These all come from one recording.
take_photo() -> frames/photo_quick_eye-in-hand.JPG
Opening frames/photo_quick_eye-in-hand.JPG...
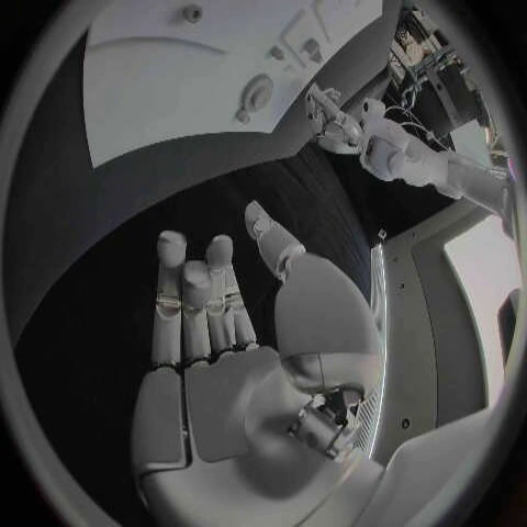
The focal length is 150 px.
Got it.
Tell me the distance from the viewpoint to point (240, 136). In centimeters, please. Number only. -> 28.7
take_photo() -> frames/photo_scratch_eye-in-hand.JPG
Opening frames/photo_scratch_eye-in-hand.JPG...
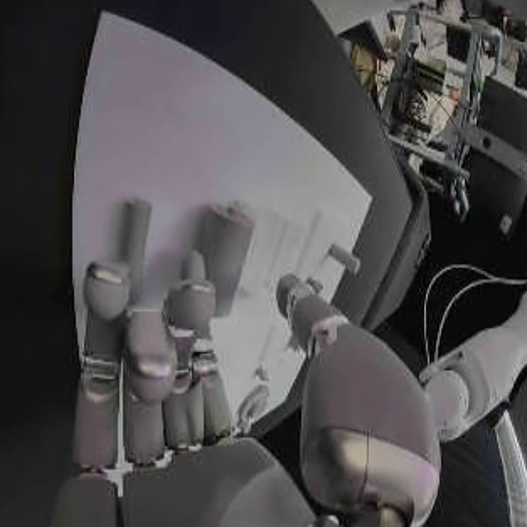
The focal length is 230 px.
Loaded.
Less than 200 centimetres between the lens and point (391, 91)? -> Yes
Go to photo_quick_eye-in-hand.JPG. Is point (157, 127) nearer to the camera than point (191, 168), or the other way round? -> point (157, 127)
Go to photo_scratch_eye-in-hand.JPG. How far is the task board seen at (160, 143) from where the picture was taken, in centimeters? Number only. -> 11.4
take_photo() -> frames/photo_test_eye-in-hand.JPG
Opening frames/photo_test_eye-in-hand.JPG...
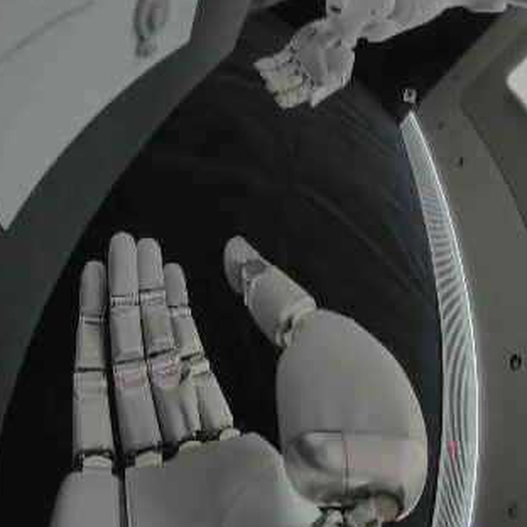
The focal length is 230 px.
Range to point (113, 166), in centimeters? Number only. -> 29.5
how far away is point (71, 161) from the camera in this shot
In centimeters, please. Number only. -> 18.9
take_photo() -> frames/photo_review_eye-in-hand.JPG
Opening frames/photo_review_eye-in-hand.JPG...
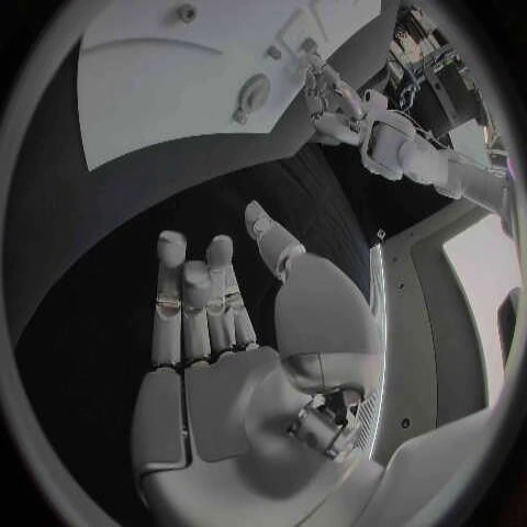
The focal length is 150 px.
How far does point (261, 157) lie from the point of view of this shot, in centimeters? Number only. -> 48.0
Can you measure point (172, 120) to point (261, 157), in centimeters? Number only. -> 39.5
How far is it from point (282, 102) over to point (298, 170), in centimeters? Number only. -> 155.1
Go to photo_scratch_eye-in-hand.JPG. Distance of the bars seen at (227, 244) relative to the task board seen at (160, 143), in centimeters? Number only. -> 6.2
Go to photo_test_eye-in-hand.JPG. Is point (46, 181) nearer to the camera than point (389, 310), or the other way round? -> point (46, 181)
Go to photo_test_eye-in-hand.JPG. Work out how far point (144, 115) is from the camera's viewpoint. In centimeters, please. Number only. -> 32.3
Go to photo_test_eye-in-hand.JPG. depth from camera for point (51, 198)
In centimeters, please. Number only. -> 17.5
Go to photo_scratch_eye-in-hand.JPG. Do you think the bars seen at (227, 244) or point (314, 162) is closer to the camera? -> bars seen at (227, 244)
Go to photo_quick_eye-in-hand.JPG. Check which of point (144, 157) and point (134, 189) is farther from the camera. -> point (134, 189)
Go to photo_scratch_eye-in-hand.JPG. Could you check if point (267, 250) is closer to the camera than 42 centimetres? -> Yes
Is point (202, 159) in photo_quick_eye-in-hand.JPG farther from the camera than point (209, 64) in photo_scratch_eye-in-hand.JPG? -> Yes
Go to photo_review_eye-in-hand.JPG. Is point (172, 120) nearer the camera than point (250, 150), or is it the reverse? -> point (172, 120)
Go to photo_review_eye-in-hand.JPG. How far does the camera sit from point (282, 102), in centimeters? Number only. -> 25.8
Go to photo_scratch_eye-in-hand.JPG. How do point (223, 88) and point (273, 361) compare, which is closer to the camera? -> point (223, 88)
